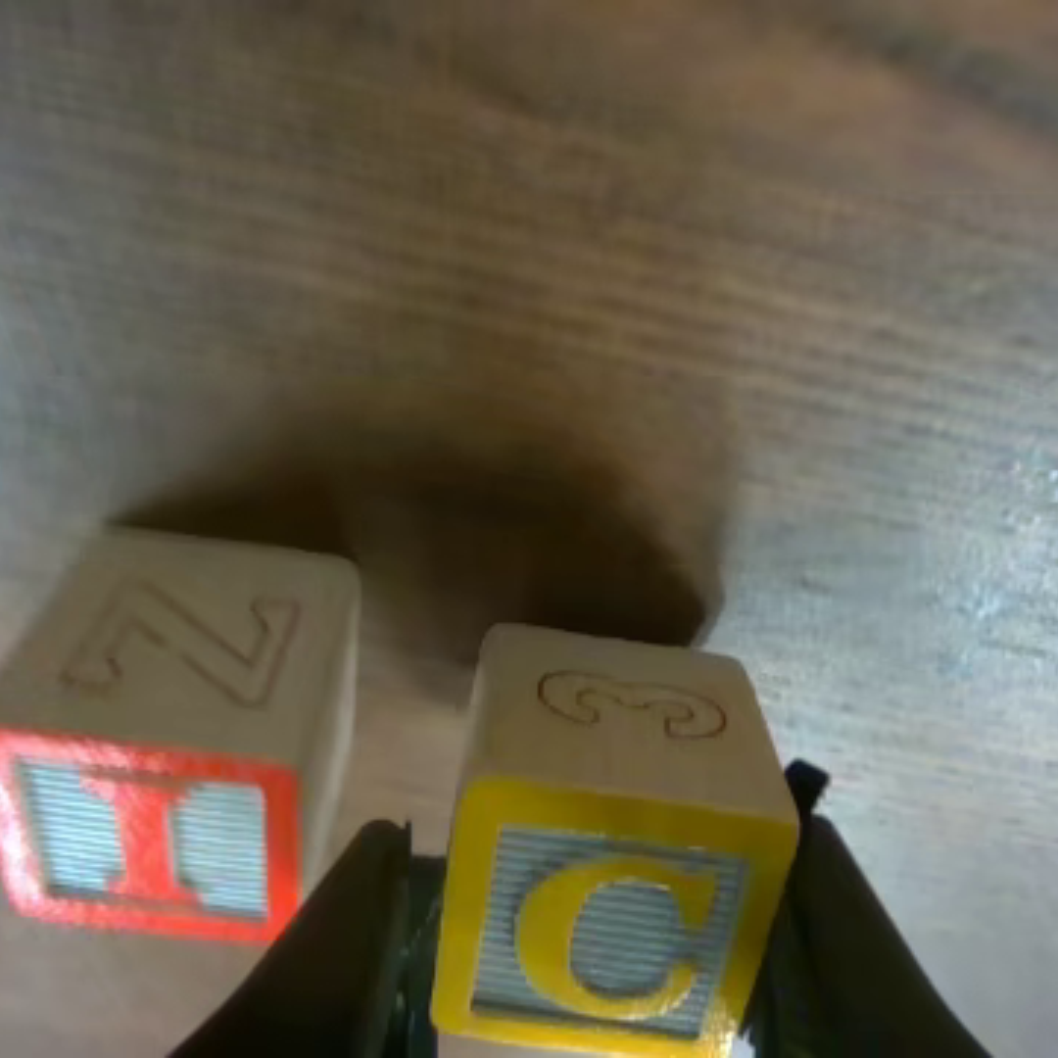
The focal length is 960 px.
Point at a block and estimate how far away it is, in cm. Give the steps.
Location: (624, 824)
Opposite edges: (455, 826), (786, 874)
Size in pixels = √((786 - 455)² + (874 - 826)²) = 334 px
Real size ≈ 2.7 cm
Depth = focal length · real size / size in pixels = 960 · 2.7 / 334 = 7.8 cm
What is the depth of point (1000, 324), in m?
0.09
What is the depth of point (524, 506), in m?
0.10
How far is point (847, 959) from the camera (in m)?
0.06
